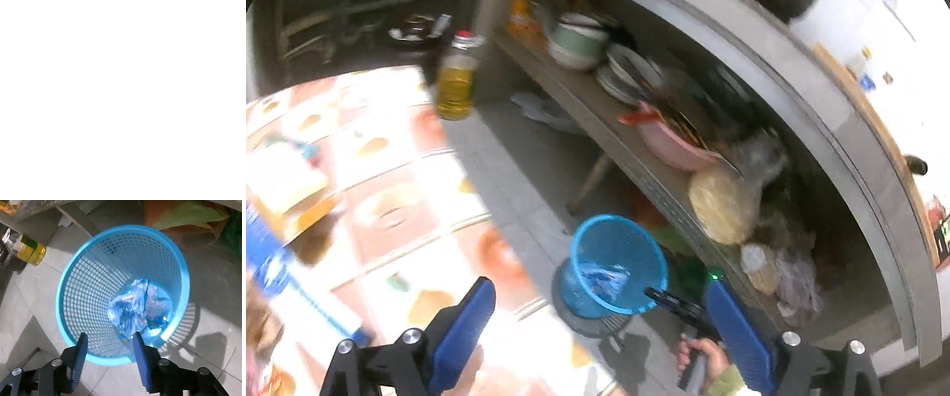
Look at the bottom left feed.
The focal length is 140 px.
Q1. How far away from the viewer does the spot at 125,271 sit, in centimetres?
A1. 37.7 centimetres

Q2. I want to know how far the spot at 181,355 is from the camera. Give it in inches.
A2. 12.5 inches

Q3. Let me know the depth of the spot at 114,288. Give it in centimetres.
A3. 39.5 centimetres

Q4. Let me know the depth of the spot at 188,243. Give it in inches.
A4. 14.9 inches

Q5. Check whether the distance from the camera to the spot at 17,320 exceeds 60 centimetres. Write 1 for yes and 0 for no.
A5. 1

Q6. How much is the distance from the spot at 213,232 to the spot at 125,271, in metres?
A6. 0.283 metres

